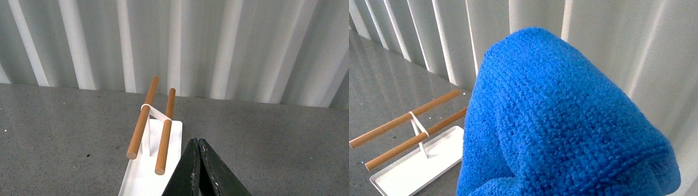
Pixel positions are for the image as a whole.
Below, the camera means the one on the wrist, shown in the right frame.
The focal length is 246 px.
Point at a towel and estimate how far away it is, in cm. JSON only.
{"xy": [569, 160], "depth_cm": 6.6}
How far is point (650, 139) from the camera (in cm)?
6.7
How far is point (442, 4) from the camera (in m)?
0.681
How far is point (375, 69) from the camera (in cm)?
97.1
